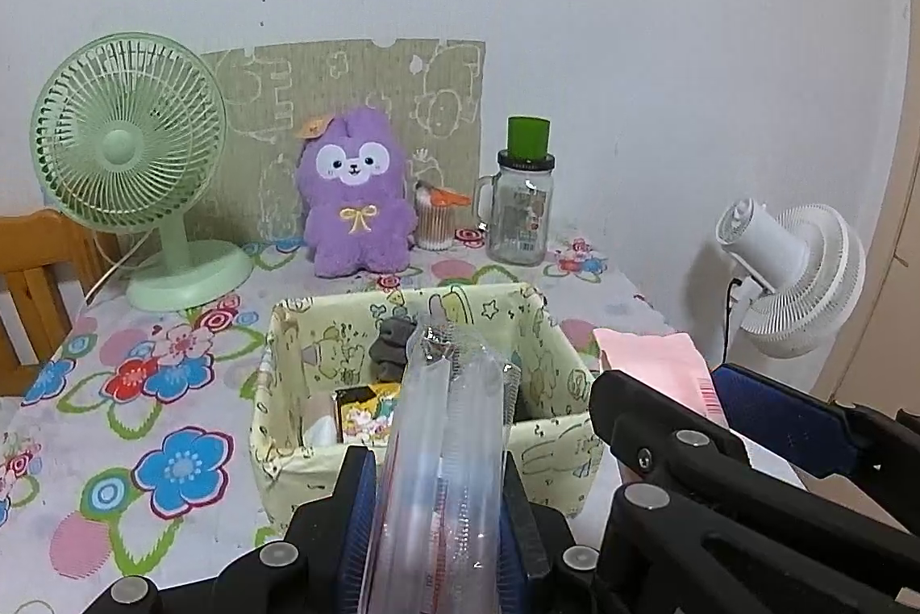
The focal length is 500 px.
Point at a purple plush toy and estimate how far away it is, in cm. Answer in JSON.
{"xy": [351, 206], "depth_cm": 57.2}
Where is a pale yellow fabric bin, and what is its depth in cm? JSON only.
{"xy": [282, 464], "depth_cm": 22.8}
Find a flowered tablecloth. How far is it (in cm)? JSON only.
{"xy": [97, 464], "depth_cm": 33.3}
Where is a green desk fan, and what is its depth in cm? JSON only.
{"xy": [129, 149], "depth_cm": 38.9}
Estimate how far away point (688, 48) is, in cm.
62.5
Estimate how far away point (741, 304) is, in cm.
71.9
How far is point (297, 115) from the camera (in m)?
0.615
